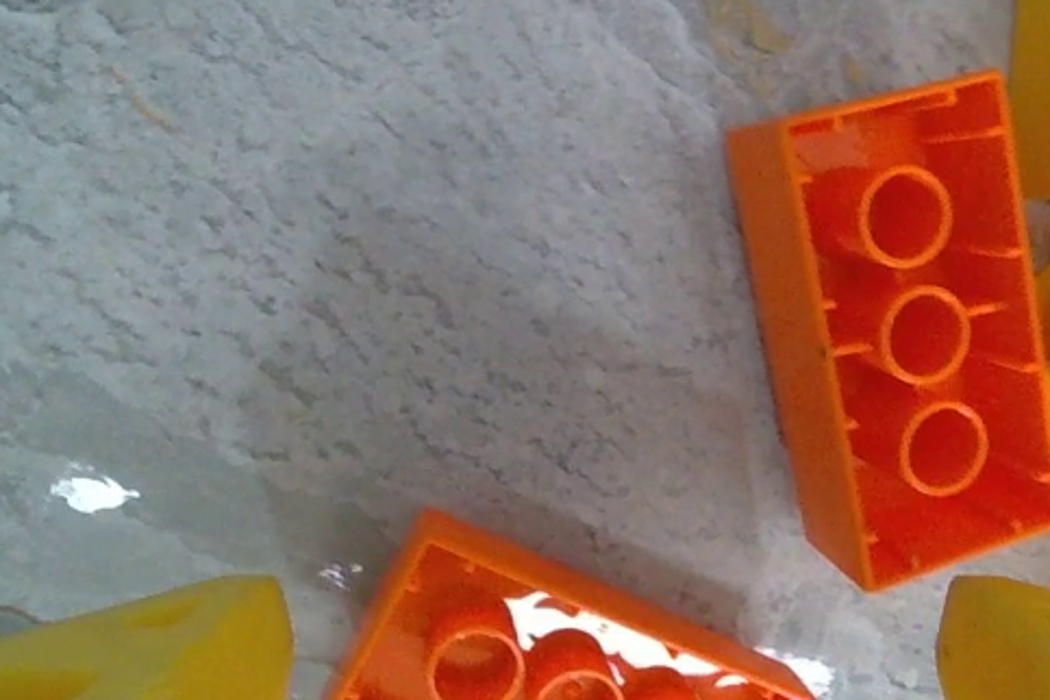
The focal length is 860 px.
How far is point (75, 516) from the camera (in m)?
0.112
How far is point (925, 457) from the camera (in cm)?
12.1
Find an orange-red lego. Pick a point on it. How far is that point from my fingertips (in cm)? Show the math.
Where the fingertips would meet: at (613, 624), depth ~ 9.3 cm
Orange-red lego: at (879, 205), depth ~ 11.8 cm
Ahead = object depth - fingertip depth = 11.8 - 9.3 = 2.5 cm
Right of the fingertips ~ 3.7 cm
Down from the fingertips ~ -4.9 cm
Distance = sqrt(ahead**2 + right**2 + down**2) = sqrt(2.5**2 + 3.7**2 + (-4.9)**2) = 6.6 cm
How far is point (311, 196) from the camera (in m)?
0.113
